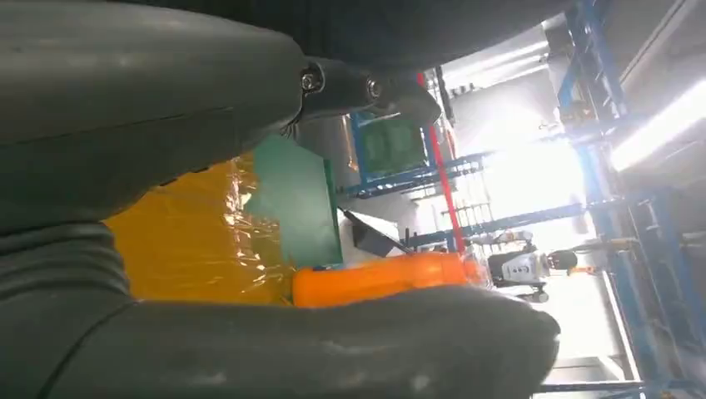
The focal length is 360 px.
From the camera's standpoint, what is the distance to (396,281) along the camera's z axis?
0.53 m

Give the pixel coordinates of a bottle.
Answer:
(378, 278)
